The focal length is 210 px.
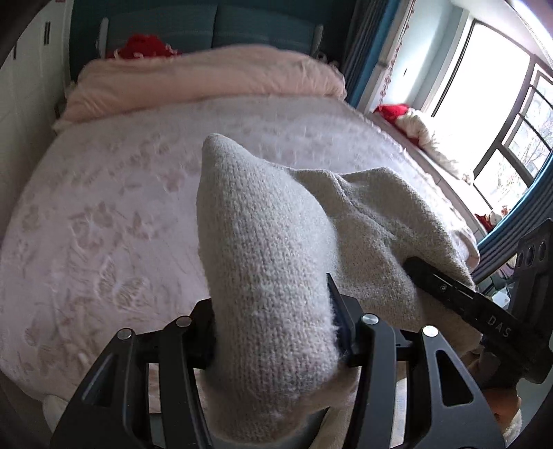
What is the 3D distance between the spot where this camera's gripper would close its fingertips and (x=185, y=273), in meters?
0.246

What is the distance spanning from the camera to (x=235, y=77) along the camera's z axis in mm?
854

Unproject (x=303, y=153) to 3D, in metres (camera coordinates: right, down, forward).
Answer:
(0.092, -0.235, 0.661)

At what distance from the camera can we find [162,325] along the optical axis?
0.863 feet

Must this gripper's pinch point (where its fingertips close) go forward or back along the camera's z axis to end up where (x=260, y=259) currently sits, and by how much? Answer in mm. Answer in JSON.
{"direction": "back", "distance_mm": 42}

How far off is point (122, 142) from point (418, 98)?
8.875 feet

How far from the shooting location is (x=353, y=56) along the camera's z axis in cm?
135.3

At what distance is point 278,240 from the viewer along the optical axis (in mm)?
97

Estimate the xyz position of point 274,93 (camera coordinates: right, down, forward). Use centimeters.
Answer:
(-0.4, -73.8, 102.6)

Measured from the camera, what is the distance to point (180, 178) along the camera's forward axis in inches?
18.44

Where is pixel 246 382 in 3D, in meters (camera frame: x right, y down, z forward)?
(-0.010, 0.055, 0.059)

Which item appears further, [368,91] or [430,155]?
[368,91]

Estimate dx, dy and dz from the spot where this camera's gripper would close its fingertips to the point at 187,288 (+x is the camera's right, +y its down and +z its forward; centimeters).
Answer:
(-13.9, 6.6, 17.6)

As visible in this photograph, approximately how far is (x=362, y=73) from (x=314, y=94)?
2.463 ft

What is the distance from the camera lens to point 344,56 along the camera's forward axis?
4.822ft

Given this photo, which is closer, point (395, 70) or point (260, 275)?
point (260, 275)

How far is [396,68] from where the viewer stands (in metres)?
1.332

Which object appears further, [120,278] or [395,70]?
[395,70]

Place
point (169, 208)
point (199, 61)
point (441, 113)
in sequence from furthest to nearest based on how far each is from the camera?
point (441, 113), point (199, 61), point (169, 208)

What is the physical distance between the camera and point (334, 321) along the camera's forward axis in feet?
0.270

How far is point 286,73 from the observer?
3.374 ft

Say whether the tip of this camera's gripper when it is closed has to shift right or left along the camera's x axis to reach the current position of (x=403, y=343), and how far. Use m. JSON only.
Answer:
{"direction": "right", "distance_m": 0.052}

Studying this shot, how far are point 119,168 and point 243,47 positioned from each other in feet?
3.837

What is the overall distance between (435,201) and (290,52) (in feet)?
4.323

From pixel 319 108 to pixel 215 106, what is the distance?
579 mm

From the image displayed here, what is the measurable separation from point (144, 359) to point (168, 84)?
998mm

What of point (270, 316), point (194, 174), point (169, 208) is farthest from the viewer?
point (194, 174)
